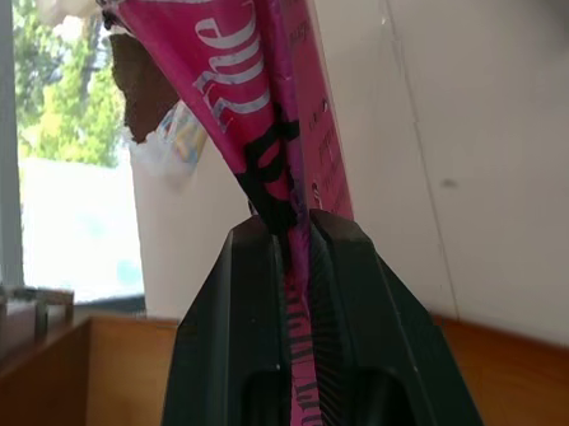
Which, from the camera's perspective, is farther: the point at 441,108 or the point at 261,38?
the point at 441,108

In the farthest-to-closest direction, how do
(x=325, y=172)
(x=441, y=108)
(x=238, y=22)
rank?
(x=441, y=108), (x=325, y=172), (x=238, y=22)

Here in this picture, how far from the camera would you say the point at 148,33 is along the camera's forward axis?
63 millimetres

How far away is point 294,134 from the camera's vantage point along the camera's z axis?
3.12 inches

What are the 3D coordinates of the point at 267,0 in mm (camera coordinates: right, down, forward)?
(-2, -30, 70)

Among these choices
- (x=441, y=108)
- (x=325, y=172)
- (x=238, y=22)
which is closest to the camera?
(x=238, y=22)

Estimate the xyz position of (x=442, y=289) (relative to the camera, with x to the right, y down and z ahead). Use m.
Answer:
(0.088, 0.043, 0.294)

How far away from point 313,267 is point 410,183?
0.747 ft

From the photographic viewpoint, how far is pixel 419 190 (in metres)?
0.299

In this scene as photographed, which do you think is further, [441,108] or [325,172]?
[441,108]

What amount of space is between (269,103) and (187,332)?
0.035 metres

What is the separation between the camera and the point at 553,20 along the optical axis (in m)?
0.237

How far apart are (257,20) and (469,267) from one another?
24.3cm

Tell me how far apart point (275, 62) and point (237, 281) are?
0.108 ft

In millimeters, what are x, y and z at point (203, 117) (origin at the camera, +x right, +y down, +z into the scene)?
(-12, -14, 71)

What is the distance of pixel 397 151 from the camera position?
0.305 meters

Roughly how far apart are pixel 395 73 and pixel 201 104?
25.5 cm

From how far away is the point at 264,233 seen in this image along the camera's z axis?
0.085m

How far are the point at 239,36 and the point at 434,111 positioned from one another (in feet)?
0.793

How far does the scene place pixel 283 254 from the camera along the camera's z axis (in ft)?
0.298

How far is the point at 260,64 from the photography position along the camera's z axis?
0.070m

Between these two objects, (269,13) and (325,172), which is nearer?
(269,13)

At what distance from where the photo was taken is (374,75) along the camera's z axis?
31.3 centimetres
